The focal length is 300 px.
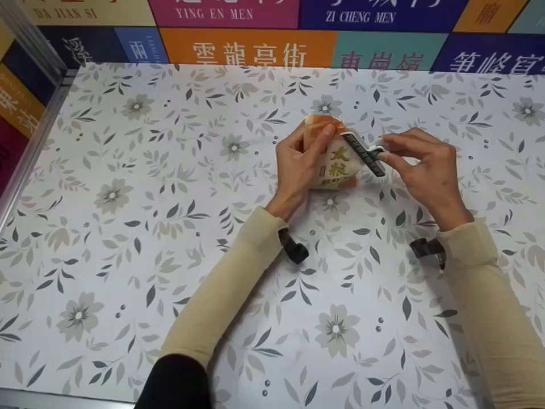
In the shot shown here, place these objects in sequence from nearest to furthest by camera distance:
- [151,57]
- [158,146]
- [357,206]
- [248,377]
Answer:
[248,377], [357,206], [158,146], [151,57]

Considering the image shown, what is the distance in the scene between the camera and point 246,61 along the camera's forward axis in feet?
2.306

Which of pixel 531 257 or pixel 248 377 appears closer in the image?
pixel 248 377

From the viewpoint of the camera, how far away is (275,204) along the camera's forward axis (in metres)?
0.453

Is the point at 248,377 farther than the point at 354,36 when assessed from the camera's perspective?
No

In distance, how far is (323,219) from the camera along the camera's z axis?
0.547m

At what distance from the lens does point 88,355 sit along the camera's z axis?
1.481 ft

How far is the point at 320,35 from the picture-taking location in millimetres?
639

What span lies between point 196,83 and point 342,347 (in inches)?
24.34

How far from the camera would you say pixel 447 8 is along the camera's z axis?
580mm

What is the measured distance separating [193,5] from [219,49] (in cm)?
9.9

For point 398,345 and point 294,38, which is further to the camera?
point 294,38

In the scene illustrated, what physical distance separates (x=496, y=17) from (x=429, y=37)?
0.110 meters

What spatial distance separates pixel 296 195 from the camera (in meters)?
0.458

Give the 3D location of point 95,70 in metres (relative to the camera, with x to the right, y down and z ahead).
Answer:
(-0.430, -0.322, 0.714)

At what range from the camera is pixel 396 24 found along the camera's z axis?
0.614 m

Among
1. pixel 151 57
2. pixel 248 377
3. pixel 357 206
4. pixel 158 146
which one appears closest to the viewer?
pixel 248 377

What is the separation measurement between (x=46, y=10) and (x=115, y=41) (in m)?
0.136

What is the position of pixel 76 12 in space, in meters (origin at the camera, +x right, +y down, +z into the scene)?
(-0.413, -0.404, 0.622)

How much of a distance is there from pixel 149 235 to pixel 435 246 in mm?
469

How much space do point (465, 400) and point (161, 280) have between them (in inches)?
19.39

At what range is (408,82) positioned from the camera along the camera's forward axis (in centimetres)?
68.5

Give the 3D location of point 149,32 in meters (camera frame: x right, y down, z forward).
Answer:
(-0.274, -0.381, 0.661)
